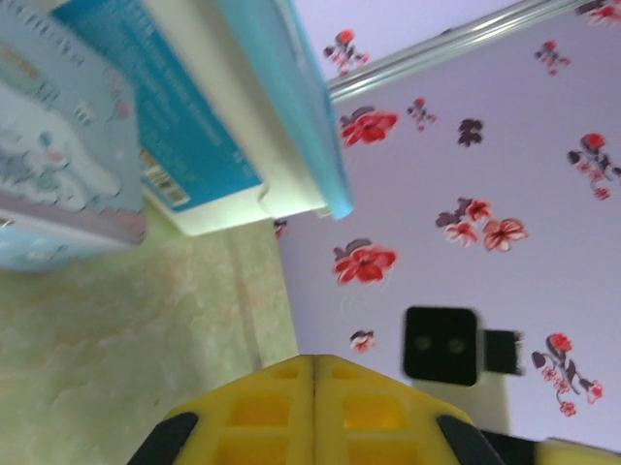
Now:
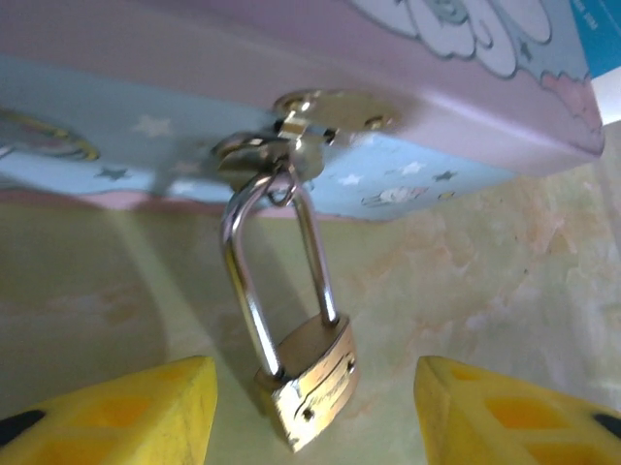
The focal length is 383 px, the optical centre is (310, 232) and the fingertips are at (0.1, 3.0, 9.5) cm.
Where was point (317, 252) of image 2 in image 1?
out of view
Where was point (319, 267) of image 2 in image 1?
out of view
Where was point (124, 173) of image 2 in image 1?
out of view
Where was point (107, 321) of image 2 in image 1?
out of view
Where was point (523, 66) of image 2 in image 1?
[90, 206]
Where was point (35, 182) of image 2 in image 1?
out of view
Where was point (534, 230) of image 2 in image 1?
[169, 290]
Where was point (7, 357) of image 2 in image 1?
out of view
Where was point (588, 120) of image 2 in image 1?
[133, 229]
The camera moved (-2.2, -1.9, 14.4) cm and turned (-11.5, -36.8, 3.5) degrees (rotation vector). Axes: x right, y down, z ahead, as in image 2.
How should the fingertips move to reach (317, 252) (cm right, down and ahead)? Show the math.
Match in image 1: out of view, so can't triangulate
Estimated depth ≈ 9.1 cm
Right of the camera = (x - centre x) * depth / focal length = (317 - 310) * 9.1 / 383 = 0.2 cm
Down from the camera = (y - centre y) * depth / focal length = (252 - 232) * 9.1 / 383 = 0.5 cm
Offset = (right, down, depth) - fingertips = (0.2, 0.5, 9.1) - (0.1, 3.0, 9.5) = (0.1, -2.5, -0.4) cm
Between the fingers? no
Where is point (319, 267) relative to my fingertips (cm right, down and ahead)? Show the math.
Match in image 1: out of view, so can't triangulate
Estimated depth ≈ 9.3 cm
Right of the camera = (x - centre x) * depth / focal length = (319 - 310) * 9.3 / 383 = 0.2 cm
Down from the camera = (y - centre y) * depth / focal length = (267 - 232) * 9.3 / 383 = 0.8 cm
Offset = (right, down, depth) - fingertips = (0.2, 0.8, 9.3) - (0.1, 3.0, 9.5) = (0.1, -2.2, -0.2) cm
Between the fingers? no
